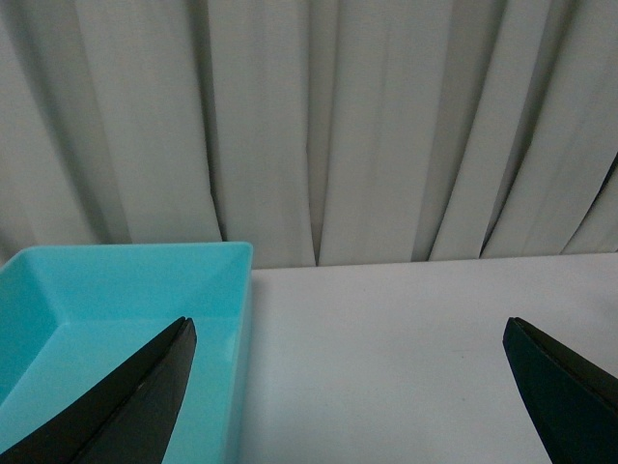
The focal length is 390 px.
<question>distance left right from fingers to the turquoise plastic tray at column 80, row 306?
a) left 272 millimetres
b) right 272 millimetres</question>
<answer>a</answer>
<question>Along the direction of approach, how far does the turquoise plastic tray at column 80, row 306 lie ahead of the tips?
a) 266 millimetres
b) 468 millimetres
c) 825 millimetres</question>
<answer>a</answer>
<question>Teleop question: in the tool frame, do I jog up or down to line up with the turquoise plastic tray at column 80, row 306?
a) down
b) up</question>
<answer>a</answer>
